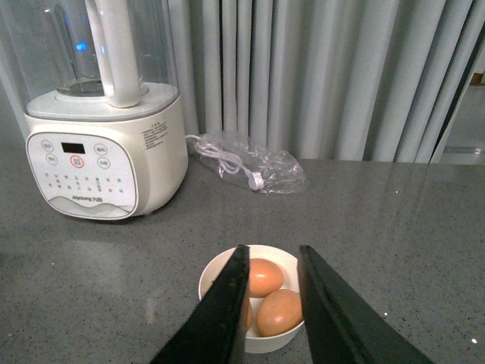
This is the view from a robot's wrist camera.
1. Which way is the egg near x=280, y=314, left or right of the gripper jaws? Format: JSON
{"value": "right"}
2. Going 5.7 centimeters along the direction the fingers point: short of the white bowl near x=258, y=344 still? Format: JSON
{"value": true}
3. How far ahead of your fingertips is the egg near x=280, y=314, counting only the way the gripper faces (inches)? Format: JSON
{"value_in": 4.2}
